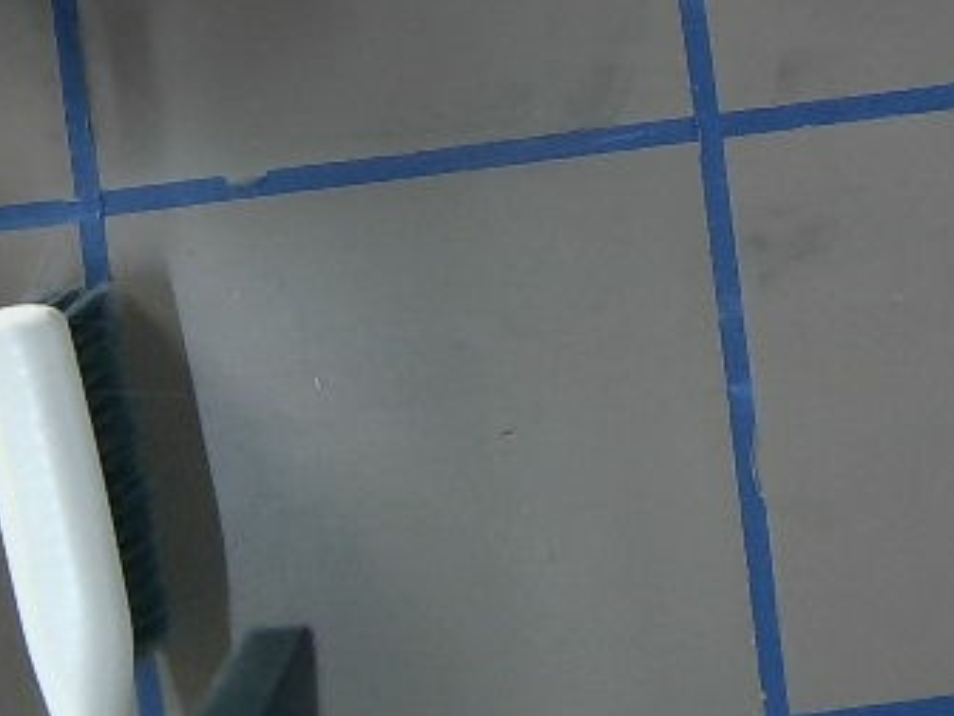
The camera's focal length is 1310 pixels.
- fingertip-to-handle at <35, 430> lateral offset: Left by 21.7 cm
- fingers to the handle at <35, 430> forward along the gripper's axis: 29.8 cm
